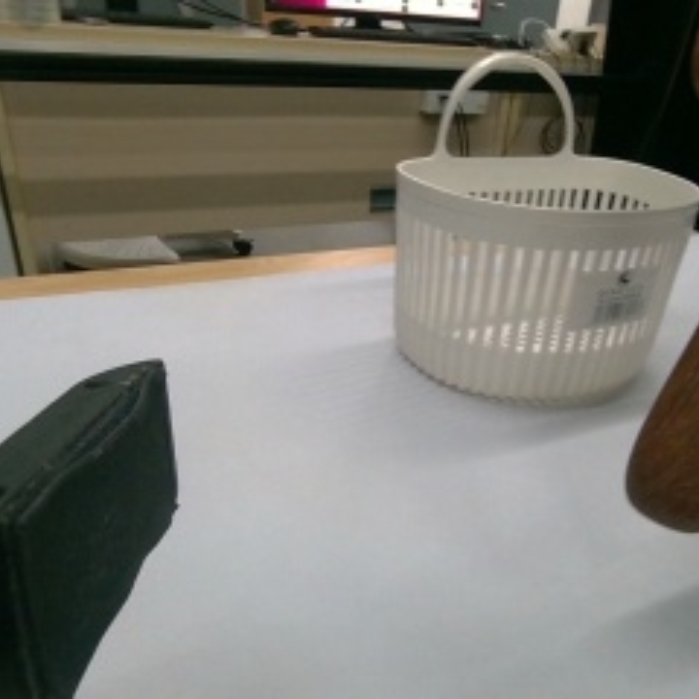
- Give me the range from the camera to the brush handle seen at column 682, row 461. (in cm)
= 17.9
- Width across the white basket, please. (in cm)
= 14.2
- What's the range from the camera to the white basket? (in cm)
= 27.5
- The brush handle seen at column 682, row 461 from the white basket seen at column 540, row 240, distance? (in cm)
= 12.6
